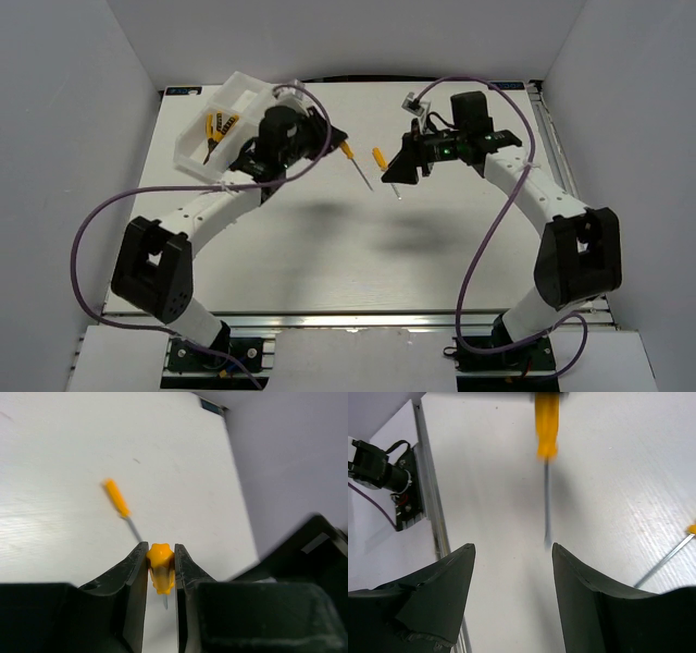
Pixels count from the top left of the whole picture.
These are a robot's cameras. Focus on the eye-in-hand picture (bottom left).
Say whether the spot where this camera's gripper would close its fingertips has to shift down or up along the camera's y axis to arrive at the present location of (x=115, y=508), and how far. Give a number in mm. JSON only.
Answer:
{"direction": "up", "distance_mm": 44}

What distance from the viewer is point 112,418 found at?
1.297ft

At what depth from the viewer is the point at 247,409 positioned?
696 mm

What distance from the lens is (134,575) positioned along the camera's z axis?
89mm

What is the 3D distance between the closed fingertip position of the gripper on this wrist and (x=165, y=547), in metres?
0.024

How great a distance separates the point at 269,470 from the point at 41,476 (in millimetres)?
638

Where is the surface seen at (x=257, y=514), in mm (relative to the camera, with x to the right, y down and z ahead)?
(301, -36, 728)

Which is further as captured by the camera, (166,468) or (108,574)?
(166,468)

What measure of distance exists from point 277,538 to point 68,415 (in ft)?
2.181

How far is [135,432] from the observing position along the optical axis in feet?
1.402

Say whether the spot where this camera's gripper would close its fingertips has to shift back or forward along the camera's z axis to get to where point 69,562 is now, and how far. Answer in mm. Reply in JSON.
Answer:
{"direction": "forward", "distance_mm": 154}

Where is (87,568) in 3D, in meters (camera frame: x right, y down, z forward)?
(-0.124, 0.066, 0.318)

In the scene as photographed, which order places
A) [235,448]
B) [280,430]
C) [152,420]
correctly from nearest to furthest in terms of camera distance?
[152,420], [280,430], [235,448]

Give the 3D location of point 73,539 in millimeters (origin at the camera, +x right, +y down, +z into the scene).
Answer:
(-142, 21, 313)

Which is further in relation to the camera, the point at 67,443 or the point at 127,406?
the point at 127,406

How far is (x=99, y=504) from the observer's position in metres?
0.349

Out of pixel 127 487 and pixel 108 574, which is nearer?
pixel 108 574

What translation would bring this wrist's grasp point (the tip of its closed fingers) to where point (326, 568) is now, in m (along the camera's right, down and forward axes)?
(0.151, 0.024, 0.047)

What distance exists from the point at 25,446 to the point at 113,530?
0.172m

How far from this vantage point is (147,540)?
1.312ft

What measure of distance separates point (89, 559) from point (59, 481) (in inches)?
4.89

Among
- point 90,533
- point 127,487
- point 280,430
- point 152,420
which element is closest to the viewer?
point 90,533

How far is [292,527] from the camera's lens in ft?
2.162

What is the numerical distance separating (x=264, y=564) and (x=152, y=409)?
1.346ft

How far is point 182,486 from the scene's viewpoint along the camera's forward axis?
492 millimetres

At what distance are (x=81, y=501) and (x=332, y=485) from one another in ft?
2.053

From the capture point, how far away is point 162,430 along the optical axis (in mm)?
481
